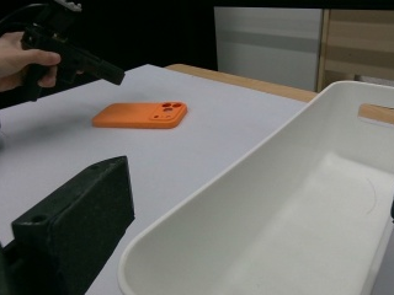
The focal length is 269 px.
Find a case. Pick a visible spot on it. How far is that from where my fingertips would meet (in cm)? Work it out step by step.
Where the fingertips would meet: at (258, 162), depth ≈ 11.2 cm
Case: at (139, 114), depth ≈ 44.4 cm
Ahead = object depth − fingertip depth = 44.4 − 11.2 = 33.2 cm
Right of the fingertips ≈ -17.0 cm
Down from the fingertips ≈ -6.0 cm
Total distance = √(ahead² + right² + down²) = √(33.2² + (-17.0)² + (-6.0)²) = 37.8 cm
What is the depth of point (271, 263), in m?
0.212
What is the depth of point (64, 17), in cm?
39.3
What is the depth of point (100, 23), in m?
1.072
